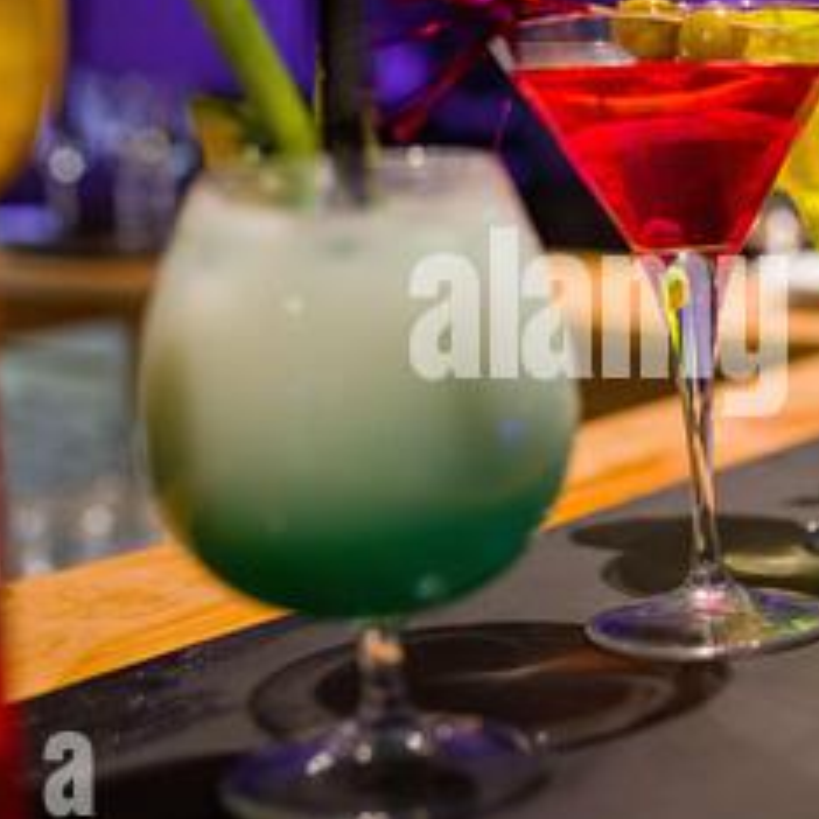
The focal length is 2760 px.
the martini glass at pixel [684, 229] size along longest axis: 0.21 metres
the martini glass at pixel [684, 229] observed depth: 0.92 metres
